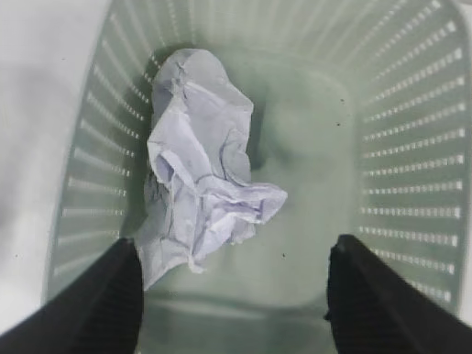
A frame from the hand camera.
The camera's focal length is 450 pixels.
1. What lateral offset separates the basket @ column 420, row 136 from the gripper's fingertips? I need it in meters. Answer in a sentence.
The lateral offset of the basket @ column 420, row 136 from the gripper fingertips is 0.089m to the right.
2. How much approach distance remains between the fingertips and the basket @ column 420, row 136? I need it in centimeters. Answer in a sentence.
Only counting the approach direction, the basket @ column 420, row 136 is forward of the fingertip plane by 9.5cm.
